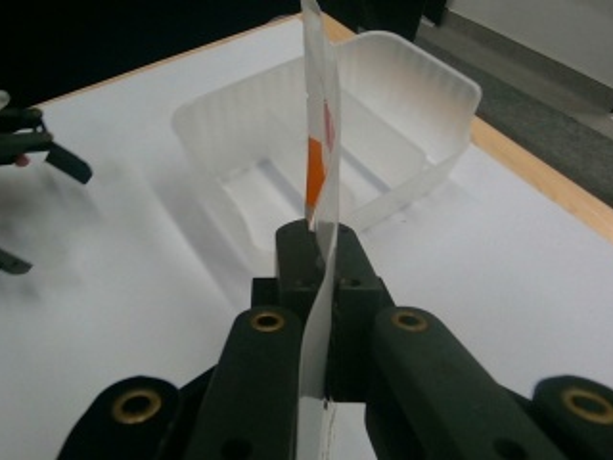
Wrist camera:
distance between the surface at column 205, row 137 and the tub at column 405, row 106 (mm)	203
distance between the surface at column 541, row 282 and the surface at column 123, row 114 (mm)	450
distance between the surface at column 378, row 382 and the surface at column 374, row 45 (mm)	403
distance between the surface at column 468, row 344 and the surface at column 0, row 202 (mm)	431
